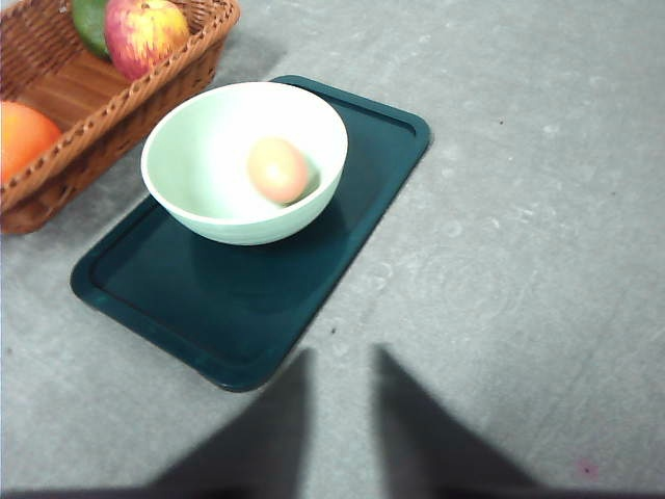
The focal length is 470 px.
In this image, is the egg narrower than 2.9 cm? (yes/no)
no
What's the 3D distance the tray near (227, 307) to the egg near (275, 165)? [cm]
10.2 cm
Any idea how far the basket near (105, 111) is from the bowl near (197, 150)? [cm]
7.1 cm
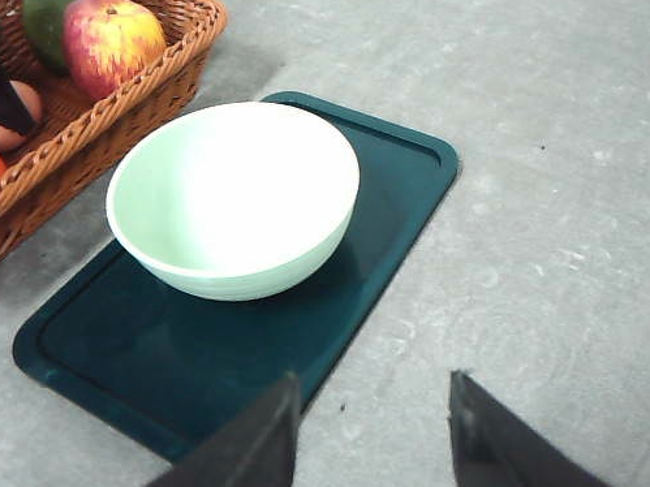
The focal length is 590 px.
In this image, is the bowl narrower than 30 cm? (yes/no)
yes
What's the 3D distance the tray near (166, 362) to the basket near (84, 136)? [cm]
14.7 cm
